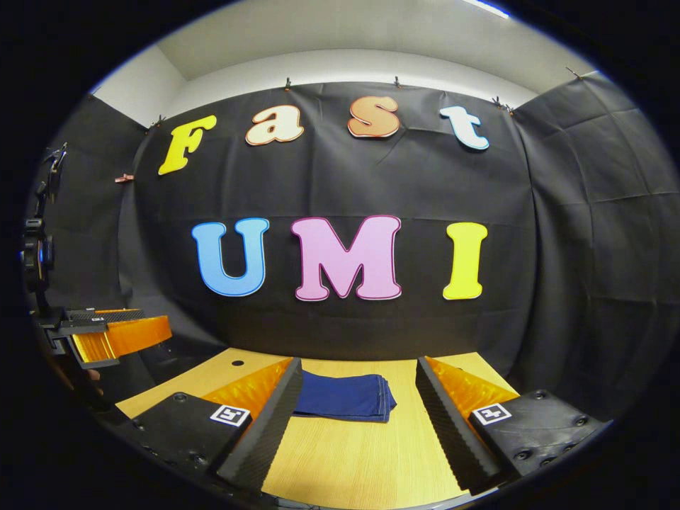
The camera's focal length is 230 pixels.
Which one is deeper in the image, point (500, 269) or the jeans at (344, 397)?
Point (500, 269).

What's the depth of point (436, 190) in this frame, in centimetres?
70.3 cm.

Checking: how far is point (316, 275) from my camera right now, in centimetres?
74.4 cm.

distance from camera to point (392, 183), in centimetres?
71.7 cm.

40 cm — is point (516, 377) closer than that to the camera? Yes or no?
No.

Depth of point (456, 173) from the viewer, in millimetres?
695 mm.

